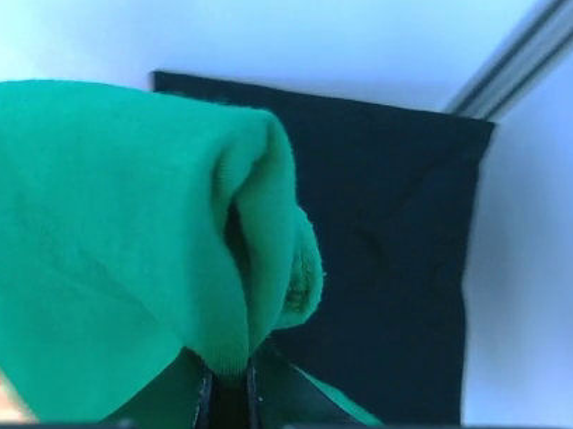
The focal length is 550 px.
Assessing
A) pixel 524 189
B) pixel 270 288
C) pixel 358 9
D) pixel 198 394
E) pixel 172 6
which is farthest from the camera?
pixel 524 189

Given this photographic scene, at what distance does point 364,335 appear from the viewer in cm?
37.6

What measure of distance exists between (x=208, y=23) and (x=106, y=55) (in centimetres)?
7.4

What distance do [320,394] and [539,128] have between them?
0.39 meters

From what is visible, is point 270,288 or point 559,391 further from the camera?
point 559,391

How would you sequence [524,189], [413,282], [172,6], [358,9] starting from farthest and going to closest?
1. [524,189]
2. [413,282]
3. [358,9]
4. [172,6]

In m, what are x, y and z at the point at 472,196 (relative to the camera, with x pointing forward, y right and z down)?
(0.409, 0.134, -0.012)

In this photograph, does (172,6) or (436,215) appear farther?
(436,215)

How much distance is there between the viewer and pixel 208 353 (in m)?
0.10

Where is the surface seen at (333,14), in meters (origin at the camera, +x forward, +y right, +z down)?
(0.363, 0.029, -0.128)

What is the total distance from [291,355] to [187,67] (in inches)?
8.42

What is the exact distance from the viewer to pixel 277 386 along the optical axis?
9.2cm

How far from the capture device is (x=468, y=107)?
1.531 ft

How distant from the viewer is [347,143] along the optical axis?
41.1 cm

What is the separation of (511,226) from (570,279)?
7.1 centimetres

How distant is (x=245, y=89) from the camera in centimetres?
41.1

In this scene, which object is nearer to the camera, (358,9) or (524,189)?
(358,9)

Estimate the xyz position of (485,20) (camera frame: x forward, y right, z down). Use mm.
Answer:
(392, 134, -132)

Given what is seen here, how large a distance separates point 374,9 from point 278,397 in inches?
12.81

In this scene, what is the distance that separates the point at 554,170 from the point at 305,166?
17.7 cm

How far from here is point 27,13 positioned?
1.043 ft

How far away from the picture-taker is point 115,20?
1.103ft

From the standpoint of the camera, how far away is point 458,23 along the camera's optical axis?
390mm
